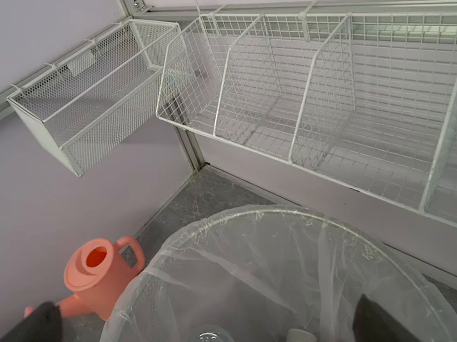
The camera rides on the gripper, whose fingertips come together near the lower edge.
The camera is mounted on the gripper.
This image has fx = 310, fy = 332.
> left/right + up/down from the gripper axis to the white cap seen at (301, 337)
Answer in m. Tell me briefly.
Shift 0.11 m to the right and 0.26 m down.
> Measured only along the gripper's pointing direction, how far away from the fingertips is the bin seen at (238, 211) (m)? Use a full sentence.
Projected onto the approach axis, the distance from the fingertips to the bin seen at (238, 211) comes to 0.20 m.
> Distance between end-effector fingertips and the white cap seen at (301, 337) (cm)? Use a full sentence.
The distance from the fingertips to the white cap seen at (301, 337) is 32 cm.
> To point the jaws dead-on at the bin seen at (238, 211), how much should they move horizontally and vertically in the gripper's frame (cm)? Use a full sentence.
It's 3 cm to the right and 11 cm down in the gripper's frame.
